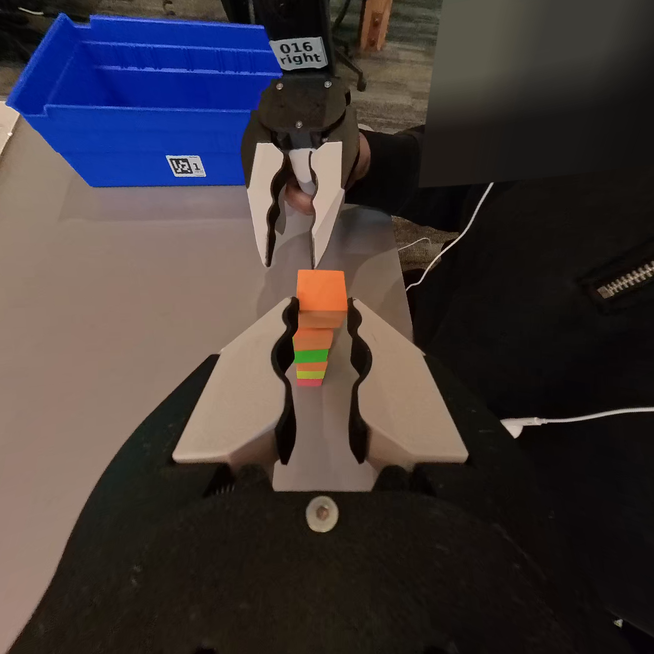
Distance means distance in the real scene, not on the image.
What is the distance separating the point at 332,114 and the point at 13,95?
0.334 m

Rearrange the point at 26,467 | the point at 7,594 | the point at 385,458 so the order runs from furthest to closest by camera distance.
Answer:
the point at 26,467, the point at 7,594, the point at 385,458

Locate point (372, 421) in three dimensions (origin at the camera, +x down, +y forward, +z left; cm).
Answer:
(2.5, 7.2, -1.2)

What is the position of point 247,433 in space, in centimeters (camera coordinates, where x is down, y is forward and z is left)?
(2.7, 6.9, 2.0)

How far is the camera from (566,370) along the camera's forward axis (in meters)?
0.168

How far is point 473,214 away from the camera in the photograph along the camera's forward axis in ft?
0.911

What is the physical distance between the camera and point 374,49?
7.033 feet

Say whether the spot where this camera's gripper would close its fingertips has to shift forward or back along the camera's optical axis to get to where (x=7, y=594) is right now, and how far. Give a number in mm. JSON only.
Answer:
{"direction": "forward", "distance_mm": 46}

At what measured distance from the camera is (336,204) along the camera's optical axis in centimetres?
21.2

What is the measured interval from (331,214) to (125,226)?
296 millimetres

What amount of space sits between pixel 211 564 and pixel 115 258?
1.271 feet

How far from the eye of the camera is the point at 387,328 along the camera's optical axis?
10.8cm

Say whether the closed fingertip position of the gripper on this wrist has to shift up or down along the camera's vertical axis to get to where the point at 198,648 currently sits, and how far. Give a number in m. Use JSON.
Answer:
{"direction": "down", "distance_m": 0.057}

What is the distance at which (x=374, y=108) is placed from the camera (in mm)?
1821

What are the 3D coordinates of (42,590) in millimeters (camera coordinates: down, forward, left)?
(193, 201, 208)

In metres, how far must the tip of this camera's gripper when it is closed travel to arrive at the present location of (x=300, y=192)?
0.167

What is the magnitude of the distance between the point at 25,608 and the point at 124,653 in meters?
0.293

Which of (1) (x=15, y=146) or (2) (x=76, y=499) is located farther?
(1) (x=15, y=146)

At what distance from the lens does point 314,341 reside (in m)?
0.180

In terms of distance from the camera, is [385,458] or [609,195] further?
[609,195]

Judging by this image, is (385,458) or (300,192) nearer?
(385,458)

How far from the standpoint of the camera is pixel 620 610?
5.72 inches

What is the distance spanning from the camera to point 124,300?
30.5 cm

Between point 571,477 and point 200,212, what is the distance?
0.450 m

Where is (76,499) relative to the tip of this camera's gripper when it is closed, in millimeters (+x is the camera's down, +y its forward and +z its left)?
(156, 73, 206)

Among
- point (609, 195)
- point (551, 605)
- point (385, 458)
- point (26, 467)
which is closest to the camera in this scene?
point (551, 605)

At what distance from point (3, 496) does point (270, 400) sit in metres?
0.308
